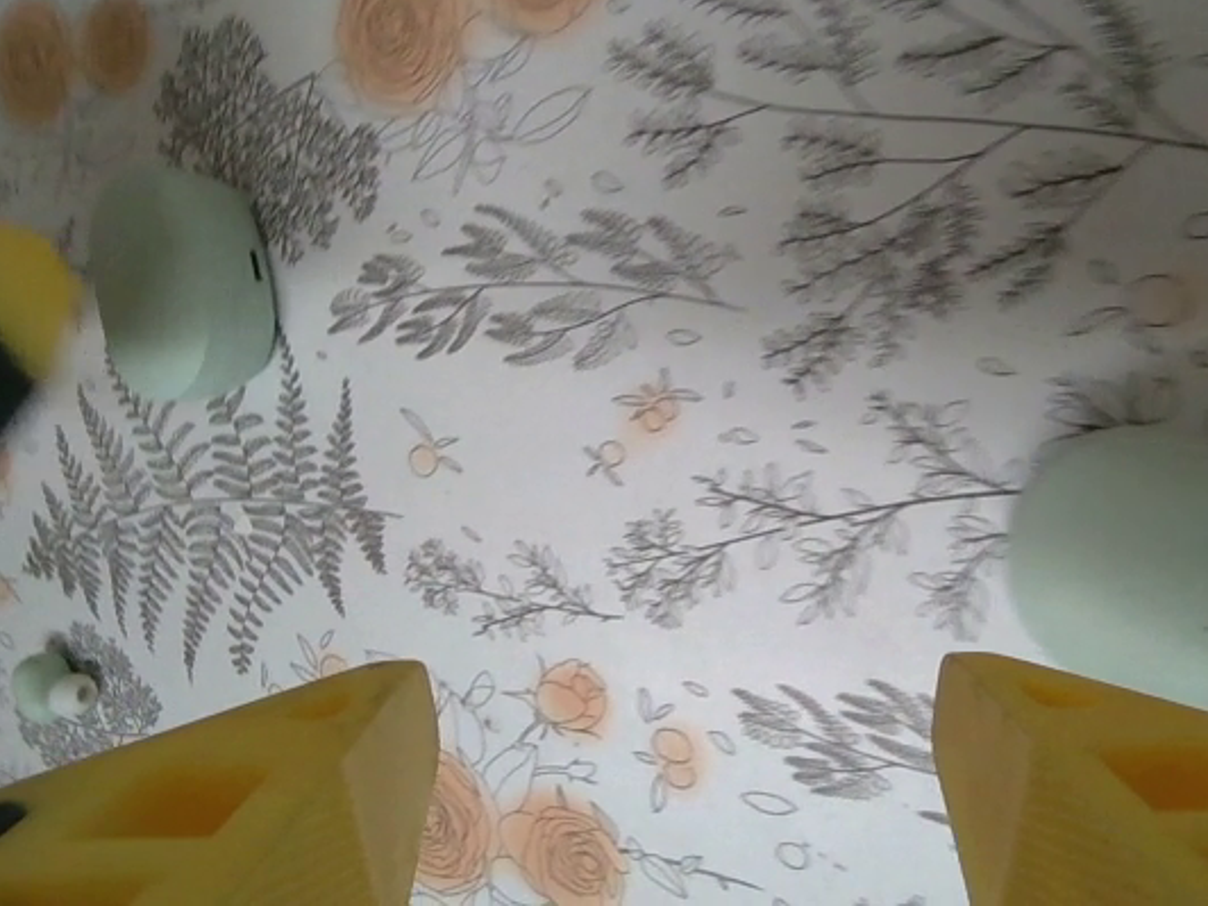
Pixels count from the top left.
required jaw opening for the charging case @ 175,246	1.7 in
